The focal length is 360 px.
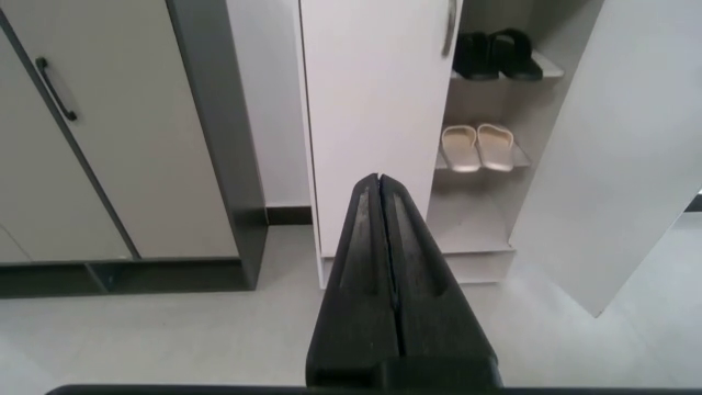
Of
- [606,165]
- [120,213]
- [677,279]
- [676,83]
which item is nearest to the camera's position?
[676,83]

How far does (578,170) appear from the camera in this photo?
0.730 metres

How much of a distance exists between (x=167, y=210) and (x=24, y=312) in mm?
588

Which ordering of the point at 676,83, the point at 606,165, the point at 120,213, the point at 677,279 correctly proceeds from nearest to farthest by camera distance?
the point at 676,83 → the point at 606,165 → the point at 120,213 → the point at 677,279

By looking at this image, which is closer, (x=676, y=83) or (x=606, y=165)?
(x=676, y=83)

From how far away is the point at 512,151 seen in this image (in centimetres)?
90.1

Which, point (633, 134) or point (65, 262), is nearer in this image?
point (633, 134)

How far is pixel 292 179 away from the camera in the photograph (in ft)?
3.797

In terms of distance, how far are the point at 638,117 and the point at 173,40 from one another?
786 mm

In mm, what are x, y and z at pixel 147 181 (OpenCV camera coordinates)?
(-434, -47, 797)

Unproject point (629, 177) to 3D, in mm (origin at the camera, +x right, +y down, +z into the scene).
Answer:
(495, -46, 639)

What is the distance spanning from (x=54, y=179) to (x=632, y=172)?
1.139 meters

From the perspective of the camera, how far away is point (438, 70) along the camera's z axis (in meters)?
0.662

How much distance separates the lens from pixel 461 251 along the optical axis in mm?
970

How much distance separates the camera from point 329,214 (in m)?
0.872

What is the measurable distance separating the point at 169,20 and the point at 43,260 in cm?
76.1

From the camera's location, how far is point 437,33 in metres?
0.621

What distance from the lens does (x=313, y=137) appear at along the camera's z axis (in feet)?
2.415

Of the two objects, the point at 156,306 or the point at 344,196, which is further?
the point at 156,306

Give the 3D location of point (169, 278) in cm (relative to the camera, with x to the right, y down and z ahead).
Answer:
(-50.8, 21.4, 104.6)

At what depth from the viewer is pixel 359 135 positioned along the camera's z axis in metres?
0.740

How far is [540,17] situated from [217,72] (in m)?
0.719

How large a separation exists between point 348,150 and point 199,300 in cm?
63.3
